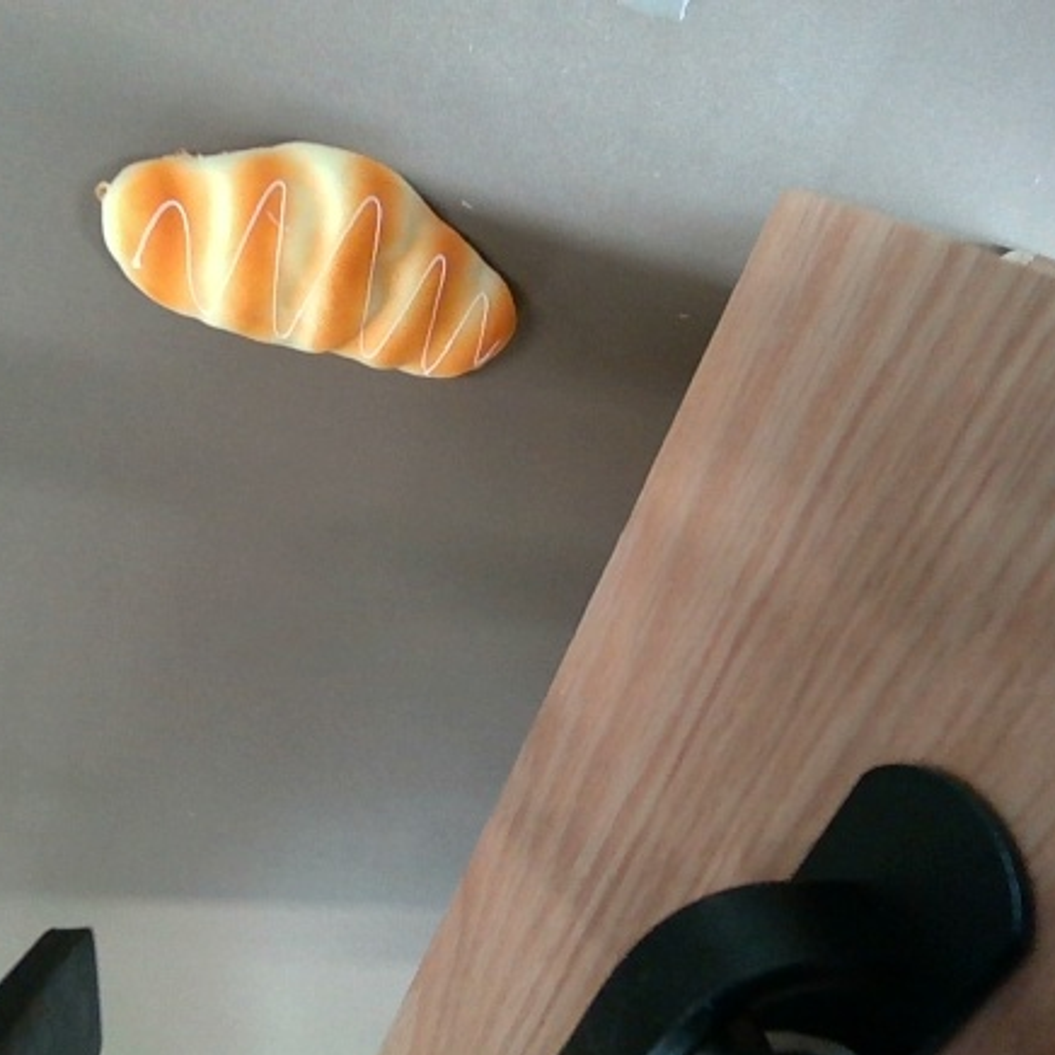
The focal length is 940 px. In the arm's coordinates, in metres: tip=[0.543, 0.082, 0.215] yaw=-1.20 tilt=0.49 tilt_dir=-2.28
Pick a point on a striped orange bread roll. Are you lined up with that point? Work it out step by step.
Striped orange bread roll: pixel (298, 243)
Spot straight below the gripper: (251, 415)
Error right in the image ≈ 0.017 m
Error up in the image ≈ 0.066 m
Image right, in the arm's axes = (cos(yaw), sin(yaw)) = (cos(-1.20), sin(-1.20)) = (0.362, -0.932)
Image up, in the arm's axes = (-sin(yaw), cos(yaw)) = (0.932, 0.362)
Move = error right × image right + error up × image up = 0.017 × (0.362, -0.932) + 0.066 × (0.932, 0.362) = (0.068, 0.008) m
Goal = tip + move = (0.543, 0.082) + (0.068, 0.008) = (0.611, 0.090) m
Distance to move = √(0.068² + 0.008²) = 0.068 m
Lined up (within 0.02 m)? 0.068 ≥ 0.02, so no
